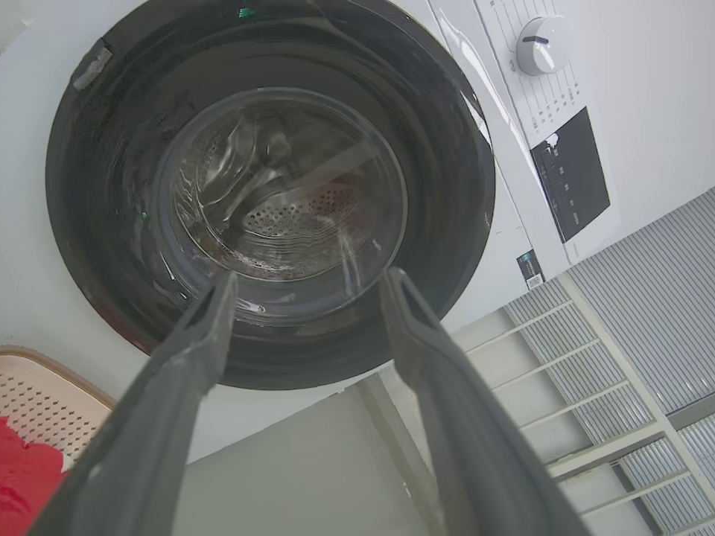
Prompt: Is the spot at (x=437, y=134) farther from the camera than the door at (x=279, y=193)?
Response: no

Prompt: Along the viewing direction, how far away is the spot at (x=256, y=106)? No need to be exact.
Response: 15 inches

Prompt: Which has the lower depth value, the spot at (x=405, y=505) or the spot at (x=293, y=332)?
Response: the spot at (x=293, y=332)

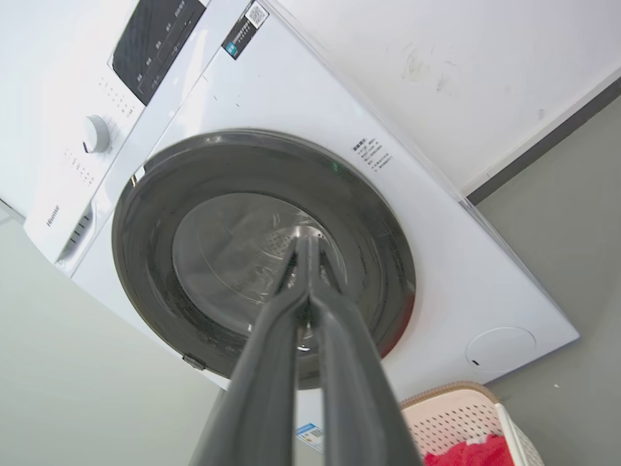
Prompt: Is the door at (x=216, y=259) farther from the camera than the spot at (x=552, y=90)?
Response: no

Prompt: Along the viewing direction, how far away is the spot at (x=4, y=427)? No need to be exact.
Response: 34 inches

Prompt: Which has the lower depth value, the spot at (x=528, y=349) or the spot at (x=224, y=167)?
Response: the spot at (x=224, y=167)

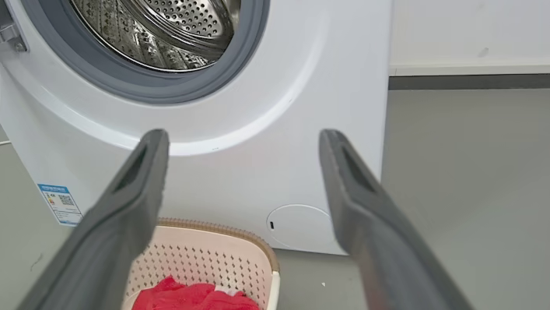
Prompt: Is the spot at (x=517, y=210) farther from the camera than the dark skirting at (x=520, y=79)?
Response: no

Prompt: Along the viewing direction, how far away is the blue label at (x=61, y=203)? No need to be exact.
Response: 28 inches

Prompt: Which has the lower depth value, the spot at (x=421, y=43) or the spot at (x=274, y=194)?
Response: the spot at (x=274, y=194)

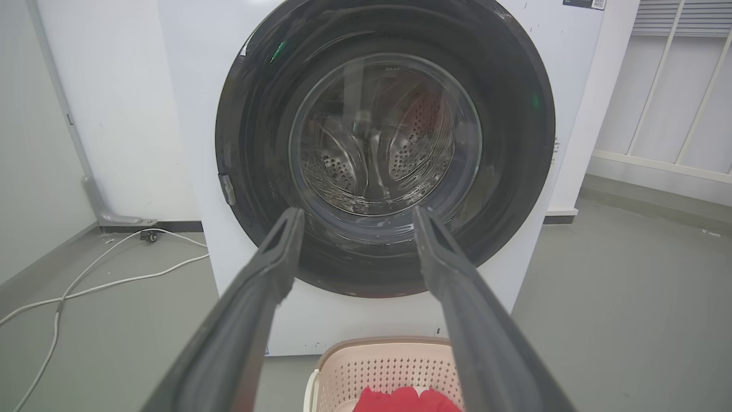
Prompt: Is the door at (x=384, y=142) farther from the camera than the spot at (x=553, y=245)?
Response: no

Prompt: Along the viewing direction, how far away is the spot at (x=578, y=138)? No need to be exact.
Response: 43 inches

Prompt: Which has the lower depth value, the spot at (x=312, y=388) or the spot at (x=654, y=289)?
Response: the spot at (x=312, y=388)

